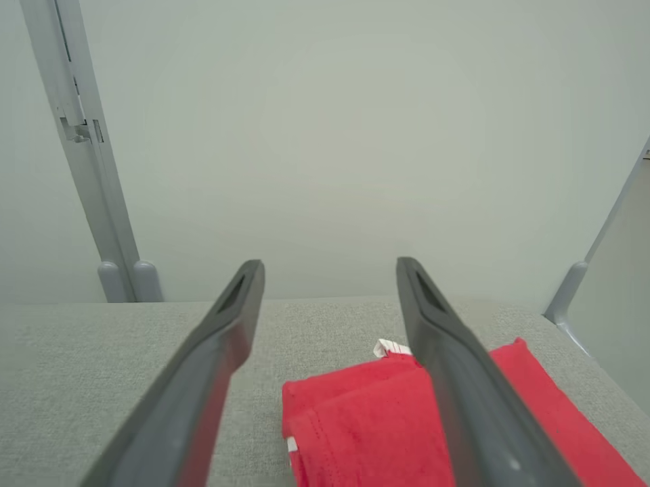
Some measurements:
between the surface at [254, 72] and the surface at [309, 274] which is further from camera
The surface at [309, 274].

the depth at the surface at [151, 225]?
24.1 inches.

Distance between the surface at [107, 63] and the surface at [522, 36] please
25.7 inches.

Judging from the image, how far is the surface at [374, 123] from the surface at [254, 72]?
8.3 inches.

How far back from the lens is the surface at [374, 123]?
22.5 inches.

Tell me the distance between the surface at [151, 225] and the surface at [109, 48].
11.5 inches.

